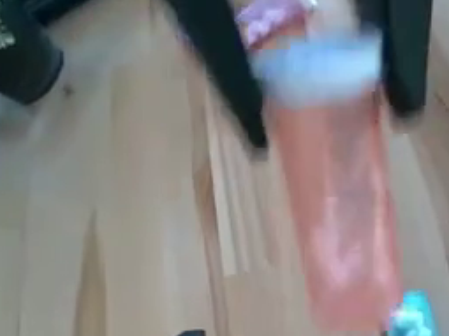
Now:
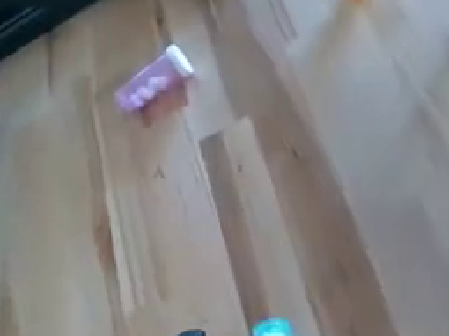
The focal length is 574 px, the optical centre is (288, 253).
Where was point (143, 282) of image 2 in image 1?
[248, 240]
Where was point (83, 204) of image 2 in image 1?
[182, 150]
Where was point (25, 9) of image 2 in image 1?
out of view
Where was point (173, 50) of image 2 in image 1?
out of view
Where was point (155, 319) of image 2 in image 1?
[261, 283]
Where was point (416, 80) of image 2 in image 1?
out of view
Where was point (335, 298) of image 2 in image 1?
out of view
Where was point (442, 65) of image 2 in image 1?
out of view
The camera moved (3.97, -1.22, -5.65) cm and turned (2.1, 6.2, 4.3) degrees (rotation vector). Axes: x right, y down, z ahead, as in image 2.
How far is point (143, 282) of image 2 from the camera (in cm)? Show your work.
In image 1: (248, 240)
Lens distortion: small
Corrected for the turn = (248, 240) rotated by (-2.1, -6.2, -4.3) degrees = (185, 266)
Disparity in x = 185 - 143 = 42 px
Pixels from centre = 185 - 288 = -103 px
Depth = (focal length × move right - pixels from centre × move ahead) / disparity = (574 × 3.97 - (-103) × (-5.65)) / 42 = (2278.78 - 581.95) / 42 = 1696.83 / 42 = 40.4 cm
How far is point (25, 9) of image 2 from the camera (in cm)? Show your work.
In image 1: out of view, so can't triangulate
Estimated depth ≈ 55.7 cm
